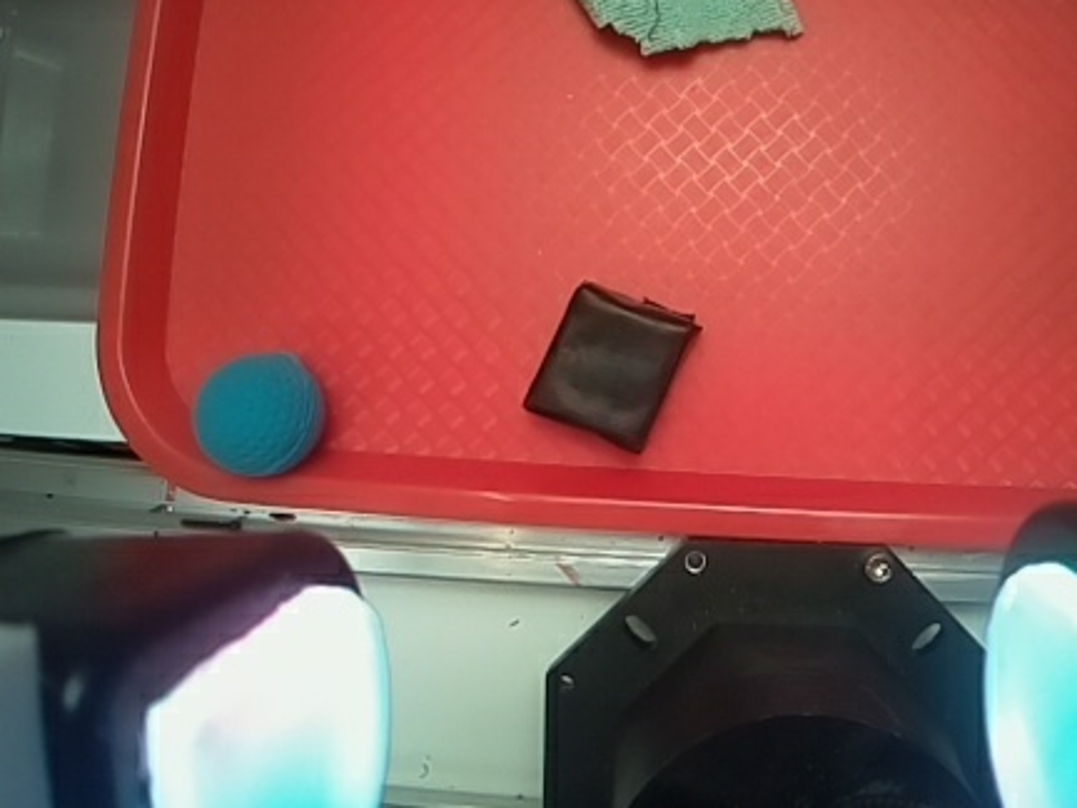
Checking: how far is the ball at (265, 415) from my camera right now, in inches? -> About 10.5 inches
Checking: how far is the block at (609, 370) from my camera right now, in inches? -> About 11.0 inches
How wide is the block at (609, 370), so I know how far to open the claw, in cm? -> About 4.2 centimeters
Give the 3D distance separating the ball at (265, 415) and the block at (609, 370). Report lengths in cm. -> About 11.5 centimeters
